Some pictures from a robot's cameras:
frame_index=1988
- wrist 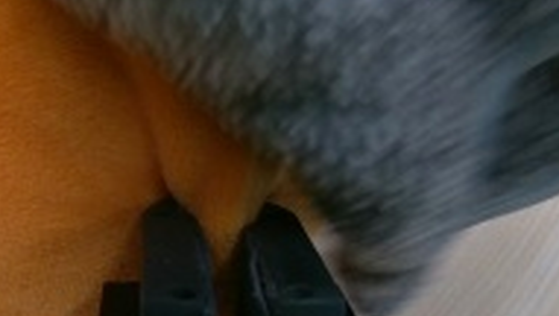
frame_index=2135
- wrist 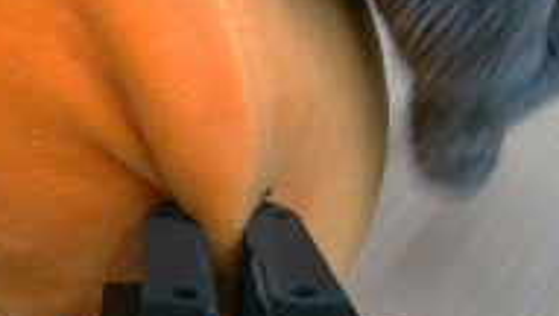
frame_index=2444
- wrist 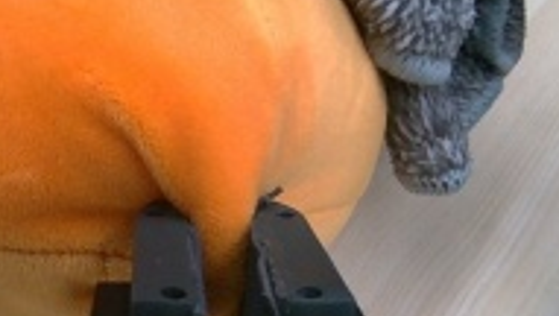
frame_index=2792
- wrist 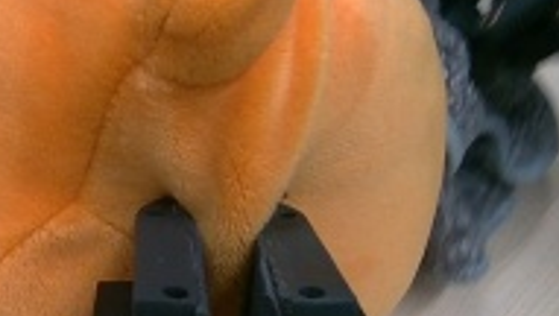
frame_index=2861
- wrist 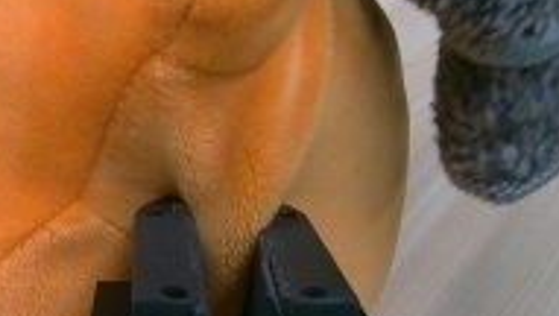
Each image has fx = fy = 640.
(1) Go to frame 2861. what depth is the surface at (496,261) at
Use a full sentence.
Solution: The camera is separated from the surface at (496,261) by 23.8 centimetres.
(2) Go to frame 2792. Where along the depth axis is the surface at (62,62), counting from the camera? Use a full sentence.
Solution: From the lens, the surface at (62,62) is about 9.2 centimetres away.
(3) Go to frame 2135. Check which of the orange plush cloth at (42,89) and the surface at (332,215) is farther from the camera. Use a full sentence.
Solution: Seen from the camera, of the orange plush cloth at (42,89) and the surface at (332,215) the further one is the surface at (332,215).
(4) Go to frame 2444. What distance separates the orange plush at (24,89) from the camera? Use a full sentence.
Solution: The orange plush at (24,89) sits 8.2 centimetres from the camera.
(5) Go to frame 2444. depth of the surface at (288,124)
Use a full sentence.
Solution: Measured from the camera, the surface at (288,124) is 10.1 centimetres away.
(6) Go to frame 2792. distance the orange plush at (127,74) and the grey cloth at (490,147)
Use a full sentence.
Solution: Measured point to point, the orange plush at (127,74) and the grey cloth at (490,147) are 14.6 centimetres apart.
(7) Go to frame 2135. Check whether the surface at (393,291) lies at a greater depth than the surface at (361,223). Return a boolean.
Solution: True
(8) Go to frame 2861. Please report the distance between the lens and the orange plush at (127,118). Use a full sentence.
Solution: The orange plush at (127,118) lies at roughly 9.3 centimetres from the camera.
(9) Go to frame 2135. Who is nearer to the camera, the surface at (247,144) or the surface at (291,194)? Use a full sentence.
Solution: The nearer to the camera, of the surface at (247,144) and the surface at (291,194), is the surface at (247,144).
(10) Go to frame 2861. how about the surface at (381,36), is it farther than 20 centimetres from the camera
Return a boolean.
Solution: False
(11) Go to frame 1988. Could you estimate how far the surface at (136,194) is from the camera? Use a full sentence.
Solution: The distance between the lens and the surface at (136,194) is 10.1 centimetres.
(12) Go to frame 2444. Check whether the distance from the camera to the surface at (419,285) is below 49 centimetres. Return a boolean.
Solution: True
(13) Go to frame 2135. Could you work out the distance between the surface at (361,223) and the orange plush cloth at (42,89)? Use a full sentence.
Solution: The real-world distance between the surface at (361,223) and the orange plush cloth at (42,89) is approximately 9.0 centimetres.
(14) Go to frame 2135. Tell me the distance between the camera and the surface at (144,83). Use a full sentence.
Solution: The camera depth at the surface at (144,83) is 8.8 centimetres.
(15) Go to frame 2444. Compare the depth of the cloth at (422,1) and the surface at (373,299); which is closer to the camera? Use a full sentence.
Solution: Of the cloth at (422,1) and the surface at (373,299), nearest the camera position is the cloth at (422,1).
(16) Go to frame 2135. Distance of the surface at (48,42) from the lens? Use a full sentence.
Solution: Measured from the camera, the surface at (48,42) is 8.7 centimetres away.
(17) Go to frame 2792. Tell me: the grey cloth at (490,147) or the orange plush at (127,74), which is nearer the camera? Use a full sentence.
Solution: Of the two, the grey cloth at (490,147) and the orange plush at (127,74), the one nearest the camera is the orange plush.
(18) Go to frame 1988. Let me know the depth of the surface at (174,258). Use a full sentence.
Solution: The distance between the lens and the surface at (174,258) is 8.6 centimetres.
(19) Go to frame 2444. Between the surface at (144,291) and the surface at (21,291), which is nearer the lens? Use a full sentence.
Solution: Measured from the camera, the closer of the surface at (21,291) and the surface at (144,291) is the surface at (144,291).
